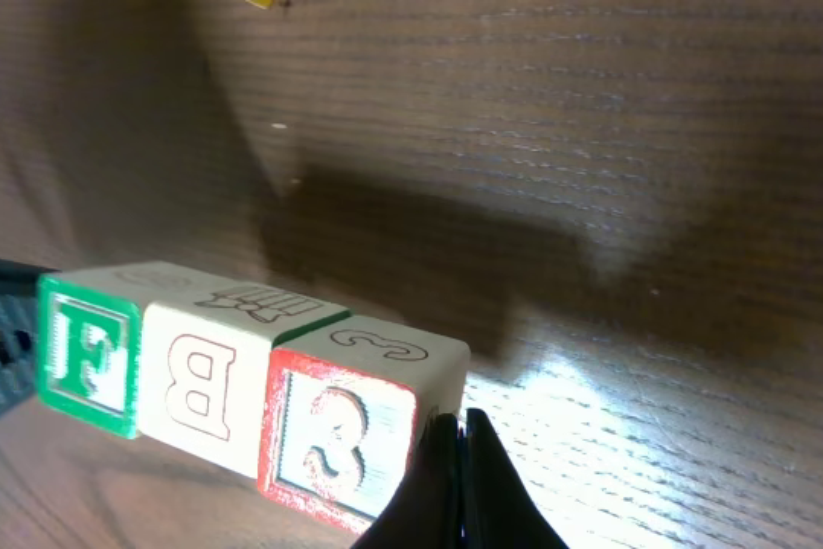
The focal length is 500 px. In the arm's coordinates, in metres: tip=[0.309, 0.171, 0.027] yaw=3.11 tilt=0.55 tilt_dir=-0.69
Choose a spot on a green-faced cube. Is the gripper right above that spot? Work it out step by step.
Green-faced cube: at (95, 299)
Spot straight below the gripper: (512, 393)
Offset right in the image ≈ -0.075 m
Offset up in the image ≈ 0.027 m
Image right, in the arm's axes = (cos(yaw), sin(yaw)) = (cos(3.11), sin(3.11)) = (-1.000, 0.032)
Image up, in the arm's axes = (-sin(yaw), cos(yaw)) = (-0.032, -1.000)
Move = offset right × image right + offset up × image up = -0.075 × (-1.000, 0.032) + 0.027 × (-0.032, -1.000) = (0.074, -0.029) m
Target = tip + move = (0.309, 0.171) + (0.074, -0.029) = (0.383, 0.142) m
Distance to move = √(0.074² + (-0.029)²) = 0.079 m
Lined up (within 0.02 m)? 0.079 ≥ 0.02, so no
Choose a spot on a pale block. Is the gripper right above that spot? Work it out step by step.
Pale block: at (369, 374)
Spot straight below the gripper: (512, 393)
Offset right in the image ≈ -0.010 m
Offset up in the image ≈ 0.018 m
Image right, in the arm's axes = (cos(yaw), sin(yaw)) = (cos(3.11), sin(3.11)) = (-1.000, 0.032)
Image up, in the arm's axes = (-sin(yaw), cos(yaw)) = (-0.032, -1.000)
Move = offset right × image right + offset up × image up = -0.010 × (-1.000, 0.032) + 0.018 × (-0.032, -1.000) = (0.009, -0.018) m
Target = tip + move = (0.309, 0.171) + (0.009, -0.018) = (0.318, 0.153) m
Distance to move = √(0.009² + (-0.018)²) = 0.02012 m
Lined up (within 0.02 m)? 0.02012 ≥ 0.02, so no
